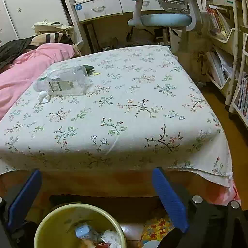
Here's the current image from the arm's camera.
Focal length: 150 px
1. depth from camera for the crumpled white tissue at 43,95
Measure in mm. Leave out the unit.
338
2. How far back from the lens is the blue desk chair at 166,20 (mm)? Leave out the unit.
636
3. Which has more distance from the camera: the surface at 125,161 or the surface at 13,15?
surface at 13,15
